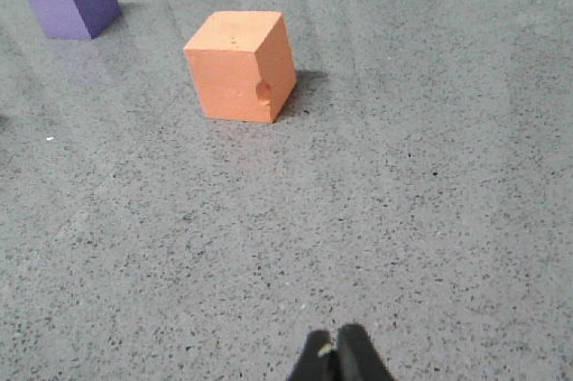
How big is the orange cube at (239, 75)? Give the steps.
Actual size: about 8.3 cm
Opposite edges: (239, 11), (239, 119)
Apparent size = 119 - 11 = 108 px
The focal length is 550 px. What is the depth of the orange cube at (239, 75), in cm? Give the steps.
Distance from the camera = focal length * actual size / apparent size = 550 * 8.3 / 108 = 42.3 cm
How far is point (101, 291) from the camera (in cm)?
32.2
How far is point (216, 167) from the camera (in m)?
0.391
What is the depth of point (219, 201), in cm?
36.4
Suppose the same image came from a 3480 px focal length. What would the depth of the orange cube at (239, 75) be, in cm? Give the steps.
Distance from the camera = focal length * actual size / apparent size = 3480 * 8.3 / 108 = 267.4 cm
